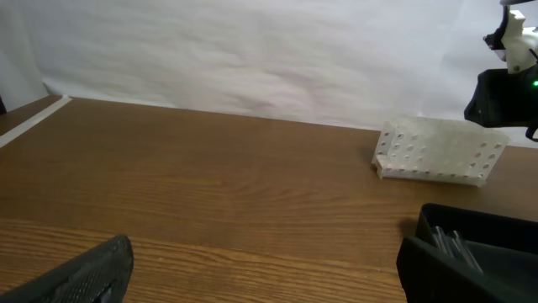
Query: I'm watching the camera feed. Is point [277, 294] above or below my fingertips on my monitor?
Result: In the photo, point [277, 294] is below the fingertips.
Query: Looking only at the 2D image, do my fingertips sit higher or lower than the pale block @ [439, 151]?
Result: The fingertips are lower in the 2D image.
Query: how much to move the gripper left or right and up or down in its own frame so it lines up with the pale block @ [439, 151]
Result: The gripper should go 26.2cm to the right and 12.1cm down.
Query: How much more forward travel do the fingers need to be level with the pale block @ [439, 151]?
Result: That'd be 33.7cm.
